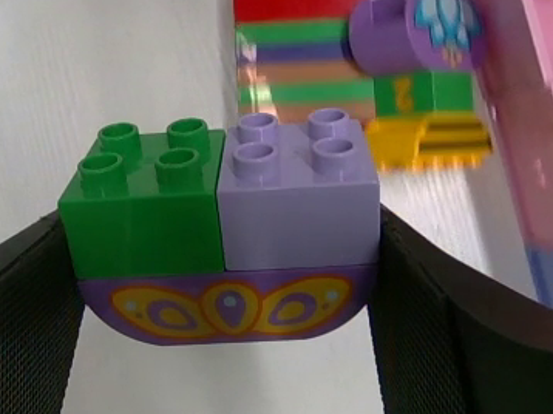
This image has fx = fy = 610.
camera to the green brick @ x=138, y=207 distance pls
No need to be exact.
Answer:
5in.
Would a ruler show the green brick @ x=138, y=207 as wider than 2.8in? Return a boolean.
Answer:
False
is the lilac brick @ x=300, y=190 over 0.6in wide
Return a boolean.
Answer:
True
